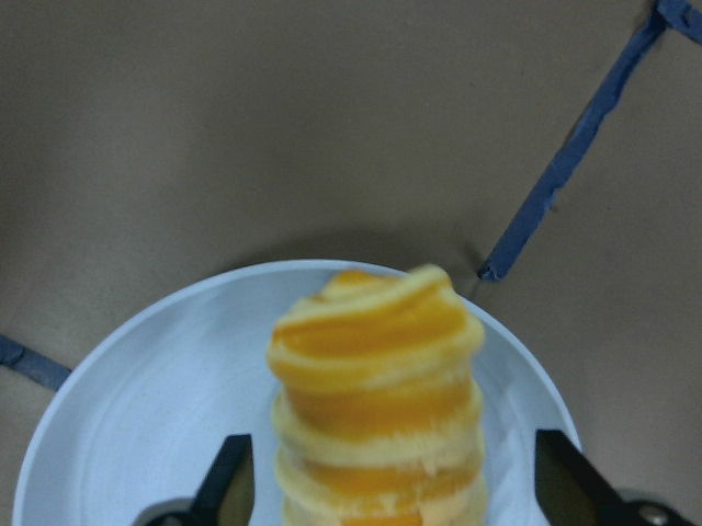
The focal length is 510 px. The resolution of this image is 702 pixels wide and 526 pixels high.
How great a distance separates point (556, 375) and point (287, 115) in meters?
0.15

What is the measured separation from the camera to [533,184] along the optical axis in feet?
0.64

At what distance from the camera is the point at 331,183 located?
0.619 feet

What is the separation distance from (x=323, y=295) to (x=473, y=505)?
0.276 feet

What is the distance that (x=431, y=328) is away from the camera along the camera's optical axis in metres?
0.16

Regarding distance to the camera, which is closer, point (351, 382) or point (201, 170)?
point (351, 382)

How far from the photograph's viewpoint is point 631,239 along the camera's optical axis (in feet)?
0.66

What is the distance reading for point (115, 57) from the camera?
0.18 metres

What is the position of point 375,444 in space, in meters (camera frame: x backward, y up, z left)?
(-0.145, -0.051, -0.006)

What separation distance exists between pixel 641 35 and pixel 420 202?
105 millimetres

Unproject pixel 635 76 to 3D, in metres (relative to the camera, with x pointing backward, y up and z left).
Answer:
(-0.194, 0.071, -0.108)

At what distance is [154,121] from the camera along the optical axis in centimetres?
18.0

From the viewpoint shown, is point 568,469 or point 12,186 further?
point 12,186

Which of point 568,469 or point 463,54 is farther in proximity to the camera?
point 463,54

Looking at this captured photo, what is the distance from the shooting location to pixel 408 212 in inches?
7.59

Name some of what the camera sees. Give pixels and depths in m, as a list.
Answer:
- plate (155, 407): 0.186 m
- bread (378, 384): 0.147 m

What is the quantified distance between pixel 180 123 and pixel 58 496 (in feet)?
0.45

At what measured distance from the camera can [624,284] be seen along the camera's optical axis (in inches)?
8.05
